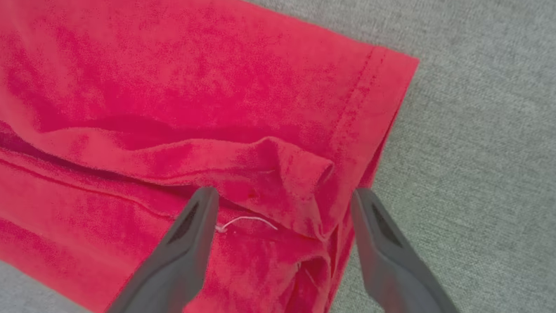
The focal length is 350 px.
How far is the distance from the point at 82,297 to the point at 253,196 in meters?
0.098

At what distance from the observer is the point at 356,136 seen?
12.1 centimetres

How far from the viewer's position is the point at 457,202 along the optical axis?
0.440 ft

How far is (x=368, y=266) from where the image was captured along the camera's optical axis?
8.9 cm

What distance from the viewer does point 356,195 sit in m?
0.102

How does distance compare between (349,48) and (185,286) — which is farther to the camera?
(349,48)

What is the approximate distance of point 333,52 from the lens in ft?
0.397

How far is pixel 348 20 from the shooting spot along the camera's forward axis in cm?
13.4

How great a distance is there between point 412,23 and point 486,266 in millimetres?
98

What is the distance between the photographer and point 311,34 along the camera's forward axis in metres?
0.123

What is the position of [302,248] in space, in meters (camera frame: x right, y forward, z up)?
(0.009, 0.127, -0.033)

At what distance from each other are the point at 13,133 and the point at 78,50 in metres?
0.052

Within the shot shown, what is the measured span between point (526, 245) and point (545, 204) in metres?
0.017

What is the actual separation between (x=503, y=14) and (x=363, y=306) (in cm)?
12.7

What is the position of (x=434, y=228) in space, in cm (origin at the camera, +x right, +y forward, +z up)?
(6.1, 13.6, -2.8)

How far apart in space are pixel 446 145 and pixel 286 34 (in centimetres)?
7.5

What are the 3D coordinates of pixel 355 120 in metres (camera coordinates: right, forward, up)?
(0.027, 0.121, 0.013)

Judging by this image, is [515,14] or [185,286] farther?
[515,14]

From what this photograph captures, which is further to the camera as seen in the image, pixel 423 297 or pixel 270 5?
pixel 270 5

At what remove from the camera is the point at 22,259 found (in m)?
0.161

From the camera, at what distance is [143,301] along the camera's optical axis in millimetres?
69
